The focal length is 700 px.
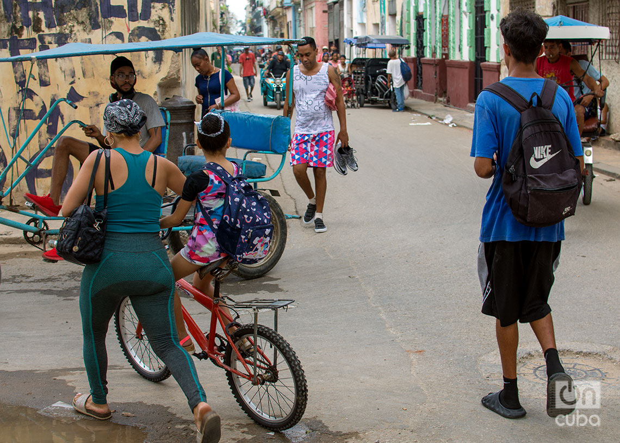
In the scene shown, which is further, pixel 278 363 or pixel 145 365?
pixel 145 365

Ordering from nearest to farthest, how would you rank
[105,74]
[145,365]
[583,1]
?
[145,365], [105,74], [583,1]

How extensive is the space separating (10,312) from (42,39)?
4.59 m

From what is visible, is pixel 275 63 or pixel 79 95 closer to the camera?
pixel 79 95

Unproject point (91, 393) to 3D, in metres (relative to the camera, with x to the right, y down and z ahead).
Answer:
(-1.09, 0.86, 3.47)

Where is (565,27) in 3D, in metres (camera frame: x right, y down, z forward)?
(2.87, -2.17, 7.80)

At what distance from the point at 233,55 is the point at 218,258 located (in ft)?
199

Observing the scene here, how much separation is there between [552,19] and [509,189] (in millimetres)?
5821

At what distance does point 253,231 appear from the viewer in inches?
137

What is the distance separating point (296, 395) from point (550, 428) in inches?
48.4

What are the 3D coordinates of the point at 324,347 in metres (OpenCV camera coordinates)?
(0.10, 0.81, 4.46)

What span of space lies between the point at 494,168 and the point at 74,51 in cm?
327

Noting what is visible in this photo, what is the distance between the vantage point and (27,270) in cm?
638

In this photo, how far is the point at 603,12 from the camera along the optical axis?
1262 cm

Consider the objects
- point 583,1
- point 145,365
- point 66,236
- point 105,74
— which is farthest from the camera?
point 583,1

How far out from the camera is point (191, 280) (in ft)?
19.5

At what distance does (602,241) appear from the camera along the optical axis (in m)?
6.69

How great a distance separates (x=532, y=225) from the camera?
3170 mm

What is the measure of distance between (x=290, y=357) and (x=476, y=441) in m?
0.95

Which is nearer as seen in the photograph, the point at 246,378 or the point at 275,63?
the point at 246,378

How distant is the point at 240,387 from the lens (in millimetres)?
3531

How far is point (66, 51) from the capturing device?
5.07 m

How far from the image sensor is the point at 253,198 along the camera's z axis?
11.7 feet
